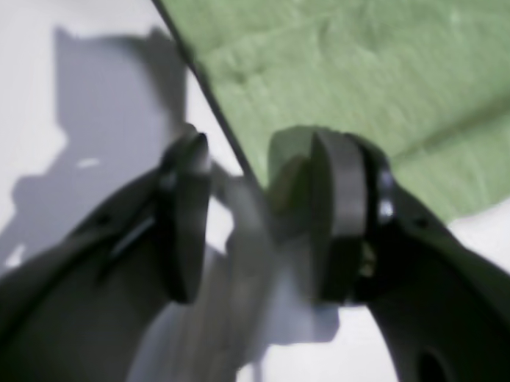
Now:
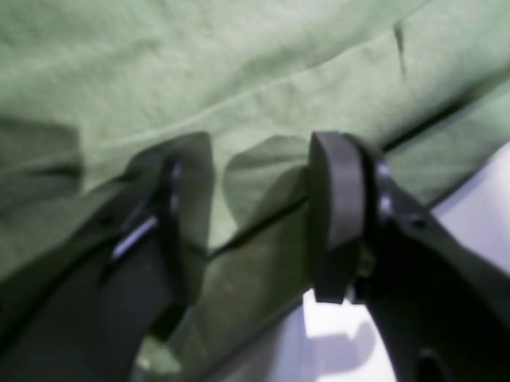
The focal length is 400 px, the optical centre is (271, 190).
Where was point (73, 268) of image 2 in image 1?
on the gripper
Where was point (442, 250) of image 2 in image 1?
on the gripper
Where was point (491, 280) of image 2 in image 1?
on the gripper
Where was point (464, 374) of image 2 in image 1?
on the gripper
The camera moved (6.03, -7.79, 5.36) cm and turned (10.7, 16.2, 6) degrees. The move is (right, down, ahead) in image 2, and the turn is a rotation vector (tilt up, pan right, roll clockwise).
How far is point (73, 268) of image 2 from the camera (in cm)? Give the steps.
Same point in image 1: it moves with the camera, so can't triangulate
Depth by eye ≈ 6.9 cm
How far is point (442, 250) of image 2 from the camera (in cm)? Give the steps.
Same point in image 1: it moves with the camera, so can't triangulate
Depth by eye ≈ 7.1 cm
